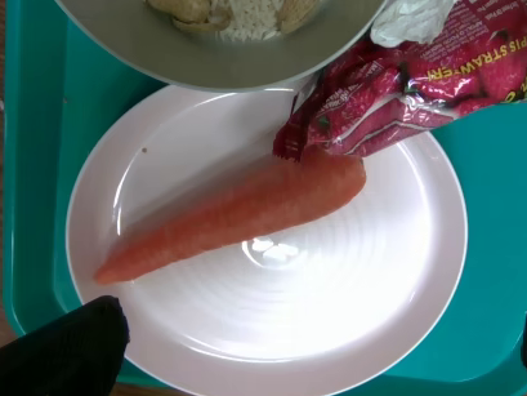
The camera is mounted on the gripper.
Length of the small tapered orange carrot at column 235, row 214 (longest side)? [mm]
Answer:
About 124 millimetres, I think.
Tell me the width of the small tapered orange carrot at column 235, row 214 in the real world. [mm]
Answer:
Somewhere near 24 millimetres.
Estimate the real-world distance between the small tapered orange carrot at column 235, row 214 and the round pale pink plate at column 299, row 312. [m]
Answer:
Straight line: 0.084 metres.
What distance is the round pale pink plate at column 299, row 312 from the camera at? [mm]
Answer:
It's about 233 millimetres away.
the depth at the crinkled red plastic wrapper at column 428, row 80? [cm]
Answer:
It's about 13.7 centimetres away.
